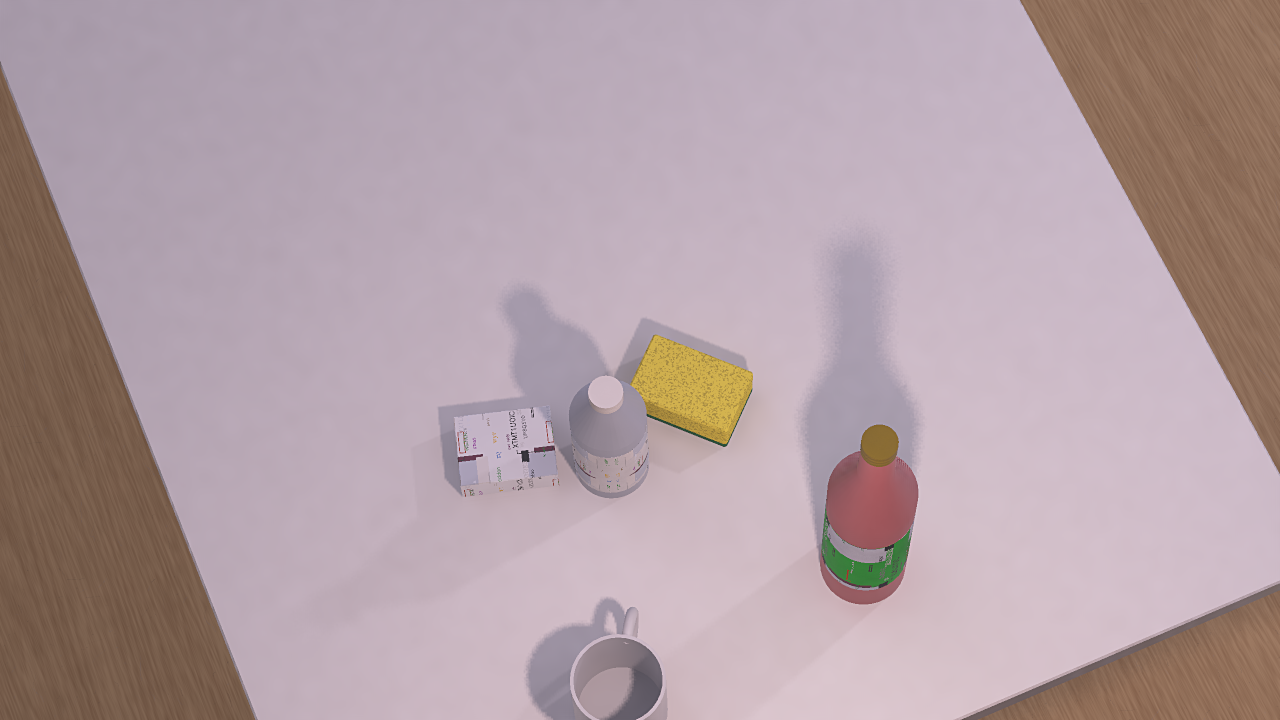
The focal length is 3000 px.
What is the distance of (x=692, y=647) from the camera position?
8.668 ft

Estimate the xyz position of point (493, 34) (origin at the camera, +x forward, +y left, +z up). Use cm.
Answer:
(288.4, 14.1, 31.3)

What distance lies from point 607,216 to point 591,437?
30.1 cm

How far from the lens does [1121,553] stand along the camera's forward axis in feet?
8.749

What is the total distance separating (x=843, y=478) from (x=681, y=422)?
26.9 cm

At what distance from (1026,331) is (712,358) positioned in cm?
29.4

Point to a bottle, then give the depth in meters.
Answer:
[609,437], 2.579 meters

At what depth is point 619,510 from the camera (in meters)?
2.693

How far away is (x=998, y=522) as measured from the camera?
268.0 centimetres

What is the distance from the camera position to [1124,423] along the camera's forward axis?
8.905 ft

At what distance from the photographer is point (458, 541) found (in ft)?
8.809

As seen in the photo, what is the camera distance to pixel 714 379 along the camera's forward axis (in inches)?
106.21

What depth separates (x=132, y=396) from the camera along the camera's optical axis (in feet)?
9.011

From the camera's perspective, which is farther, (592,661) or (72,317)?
(72,317)

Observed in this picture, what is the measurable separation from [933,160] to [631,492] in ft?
1.430

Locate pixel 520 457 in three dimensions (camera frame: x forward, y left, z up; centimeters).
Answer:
(268.3, 10.7, -8.7)

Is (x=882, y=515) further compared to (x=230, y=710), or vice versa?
(x=230, y=710)
